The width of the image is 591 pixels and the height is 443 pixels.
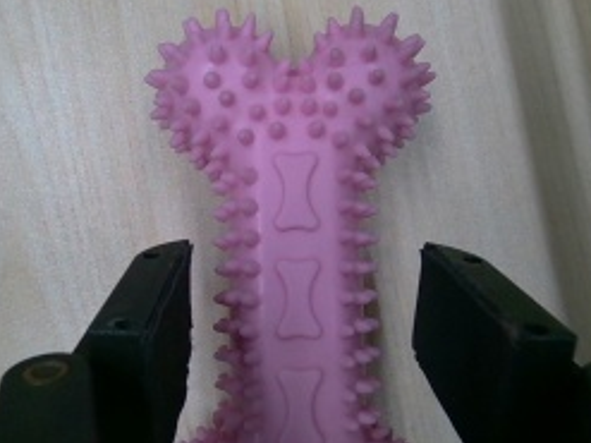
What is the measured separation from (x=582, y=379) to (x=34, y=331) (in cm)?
11.4

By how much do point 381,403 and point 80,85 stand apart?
4.28 inches

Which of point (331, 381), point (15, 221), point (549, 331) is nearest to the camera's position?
point (549, 331)

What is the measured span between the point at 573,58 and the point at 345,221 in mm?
80

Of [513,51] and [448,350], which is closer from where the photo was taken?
[448,350]

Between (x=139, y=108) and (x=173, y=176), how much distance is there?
0.019 meters

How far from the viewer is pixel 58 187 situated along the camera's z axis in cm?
12.6

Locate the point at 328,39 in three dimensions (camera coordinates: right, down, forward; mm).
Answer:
(6, -33, 97)

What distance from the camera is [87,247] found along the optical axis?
0.125 m

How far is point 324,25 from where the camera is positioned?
134mm

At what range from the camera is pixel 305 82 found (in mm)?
104

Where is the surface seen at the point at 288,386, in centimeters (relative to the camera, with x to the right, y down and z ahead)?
(-0.1, 3.2, 9.8)

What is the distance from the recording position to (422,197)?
5.18 inches

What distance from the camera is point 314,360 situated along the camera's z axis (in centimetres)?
9.9

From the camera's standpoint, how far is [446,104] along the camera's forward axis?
13.4 cm

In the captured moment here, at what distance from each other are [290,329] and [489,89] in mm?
81

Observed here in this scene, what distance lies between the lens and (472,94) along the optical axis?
0.135 m

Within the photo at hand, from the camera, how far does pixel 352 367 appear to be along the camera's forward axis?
0.100 m

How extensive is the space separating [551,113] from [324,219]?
7.2cm

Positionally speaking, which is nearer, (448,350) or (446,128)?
(448,350)

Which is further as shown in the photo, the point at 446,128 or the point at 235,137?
the point at 446,128

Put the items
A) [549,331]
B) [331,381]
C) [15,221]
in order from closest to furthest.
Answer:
[549,331], [331,381], [15,221]

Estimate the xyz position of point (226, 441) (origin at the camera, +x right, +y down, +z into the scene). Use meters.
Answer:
(-0.013, 0.042, 0.098)
